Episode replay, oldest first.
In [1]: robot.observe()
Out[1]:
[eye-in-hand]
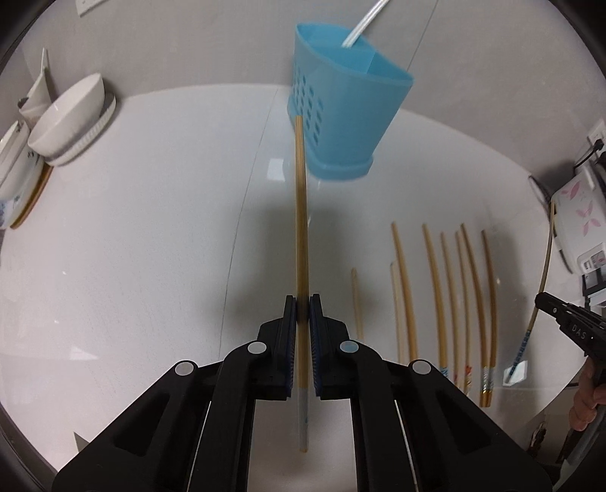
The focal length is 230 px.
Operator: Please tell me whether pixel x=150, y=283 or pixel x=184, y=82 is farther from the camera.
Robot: pixel x=184, y=82
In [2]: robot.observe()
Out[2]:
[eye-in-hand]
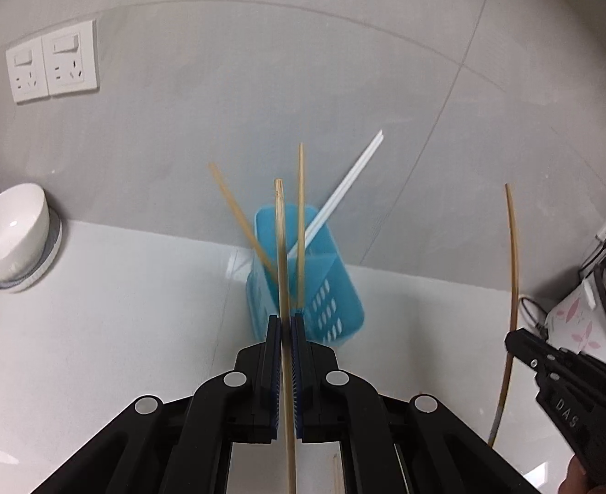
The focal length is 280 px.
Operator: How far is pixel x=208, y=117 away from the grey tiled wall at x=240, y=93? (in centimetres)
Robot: 4.6
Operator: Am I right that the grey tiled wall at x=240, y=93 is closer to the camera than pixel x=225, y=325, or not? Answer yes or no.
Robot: yes
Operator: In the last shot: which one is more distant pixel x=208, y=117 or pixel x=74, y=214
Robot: pixel x=74, y=214
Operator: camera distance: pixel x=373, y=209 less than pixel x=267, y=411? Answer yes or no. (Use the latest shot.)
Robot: no
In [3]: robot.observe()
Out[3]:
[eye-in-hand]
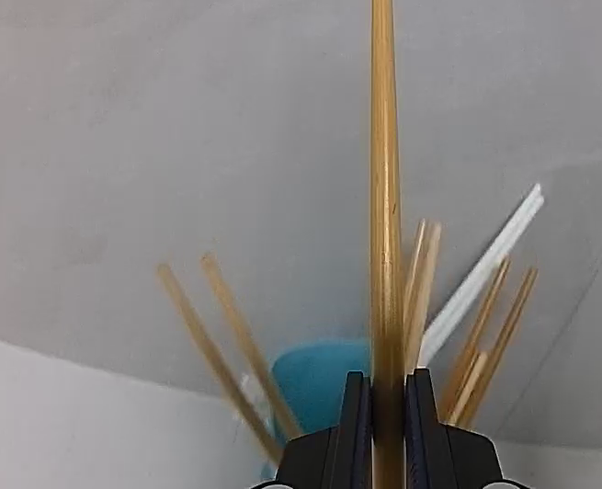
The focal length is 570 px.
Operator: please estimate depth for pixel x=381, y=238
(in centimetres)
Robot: 13.0
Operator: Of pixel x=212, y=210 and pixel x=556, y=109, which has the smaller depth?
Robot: pixel x=556, y=109
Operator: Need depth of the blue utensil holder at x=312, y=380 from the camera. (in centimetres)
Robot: 29.9
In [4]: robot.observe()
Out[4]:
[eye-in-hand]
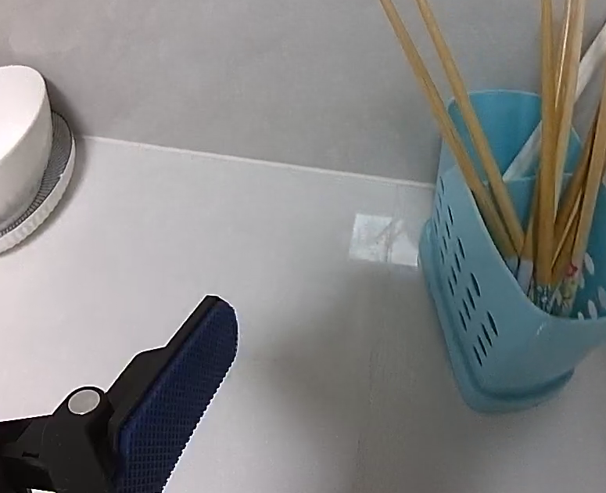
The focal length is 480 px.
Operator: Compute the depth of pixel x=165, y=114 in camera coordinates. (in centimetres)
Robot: 40.7
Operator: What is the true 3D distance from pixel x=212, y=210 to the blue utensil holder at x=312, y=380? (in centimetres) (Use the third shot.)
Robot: 10.5
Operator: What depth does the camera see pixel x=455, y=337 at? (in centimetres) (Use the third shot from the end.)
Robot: 40.8
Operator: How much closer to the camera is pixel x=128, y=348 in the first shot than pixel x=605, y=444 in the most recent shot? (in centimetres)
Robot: 9.2
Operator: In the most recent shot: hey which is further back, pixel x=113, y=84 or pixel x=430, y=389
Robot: pixel x=113, y=84
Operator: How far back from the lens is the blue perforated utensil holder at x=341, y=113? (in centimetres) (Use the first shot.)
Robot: 16.7
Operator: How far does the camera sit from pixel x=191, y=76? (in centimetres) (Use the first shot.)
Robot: 27.9
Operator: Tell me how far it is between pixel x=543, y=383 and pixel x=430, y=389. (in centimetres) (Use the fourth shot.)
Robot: 7.4
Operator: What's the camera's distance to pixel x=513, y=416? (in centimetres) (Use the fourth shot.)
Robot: 27.8
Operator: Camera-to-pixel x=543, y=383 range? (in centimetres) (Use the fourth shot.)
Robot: 25.1
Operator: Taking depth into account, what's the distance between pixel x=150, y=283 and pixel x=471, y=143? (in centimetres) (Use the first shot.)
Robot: 55.6
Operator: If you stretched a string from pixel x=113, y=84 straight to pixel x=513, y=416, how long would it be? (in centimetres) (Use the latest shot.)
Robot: 41.0
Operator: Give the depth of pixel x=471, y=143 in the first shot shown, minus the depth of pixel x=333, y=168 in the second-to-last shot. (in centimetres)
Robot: 5.6
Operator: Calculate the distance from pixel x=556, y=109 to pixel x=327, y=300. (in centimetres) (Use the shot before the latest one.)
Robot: 16.8
